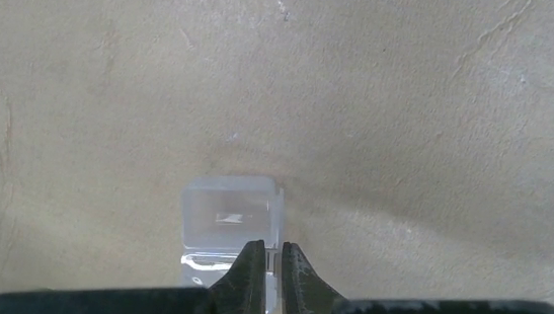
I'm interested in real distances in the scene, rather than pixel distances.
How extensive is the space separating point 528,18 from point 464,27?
2.1cm

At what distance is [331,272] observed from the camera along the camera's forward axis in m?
0.201

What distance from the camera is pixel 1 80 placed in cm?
23.5

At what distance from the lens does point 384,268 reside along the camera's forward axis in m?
0.193

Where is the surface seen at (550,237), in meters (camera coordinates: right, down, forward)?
(0.105, 0.031, 0.168)

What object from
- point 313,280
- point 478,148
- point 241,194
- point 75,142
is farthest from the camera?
point 75,142

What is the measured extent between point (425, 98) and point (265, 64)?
2.65 inches

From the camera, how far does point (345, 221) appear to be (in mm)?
193

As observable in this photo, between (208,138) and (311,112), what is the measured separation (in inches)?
2.00

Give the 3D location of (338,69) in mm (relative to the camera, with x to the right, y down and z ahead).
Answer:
(25, -36, 178)

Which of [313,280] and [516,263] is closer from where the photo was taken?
[313,280]

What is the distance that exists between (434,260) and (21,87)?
222mm

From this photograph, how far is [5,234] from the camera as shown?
0.262 meters

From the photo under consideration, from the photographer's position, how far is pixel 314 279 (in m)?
0.104

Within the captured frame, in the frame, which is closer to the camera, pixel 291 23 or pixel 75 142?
pixel 291 23

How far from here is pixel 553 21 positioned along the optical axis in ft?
0.492

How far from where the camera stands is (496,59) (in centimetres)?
15.9
